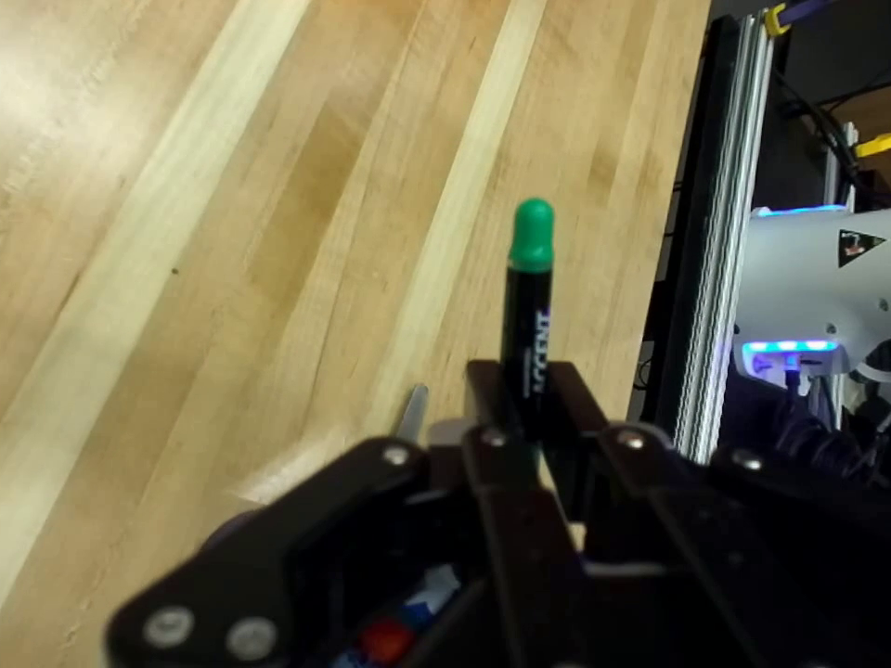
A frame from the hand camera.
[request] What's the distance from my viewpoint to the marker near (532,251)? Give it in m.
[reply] 0.145 m
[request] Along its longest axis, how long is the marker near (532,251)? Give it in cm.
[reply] 4.6 cm
